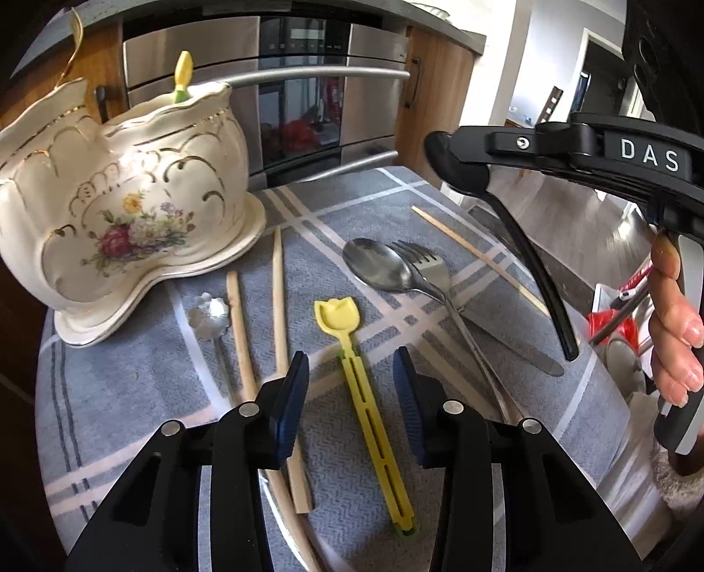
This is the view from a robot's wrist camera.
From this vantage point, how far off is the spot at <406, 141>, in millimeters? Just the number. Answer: 691
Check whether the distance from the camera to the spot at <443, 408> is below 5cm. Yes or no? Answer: No.
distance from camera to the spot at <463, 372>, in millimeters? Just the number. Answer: 144
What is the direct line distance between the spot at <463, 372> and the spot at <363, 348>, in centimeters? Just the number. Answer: 6.0
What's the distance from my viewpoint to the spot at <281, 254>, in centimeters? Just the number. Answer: 18.9
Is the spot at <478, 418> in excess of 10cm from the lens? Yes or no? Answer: No.
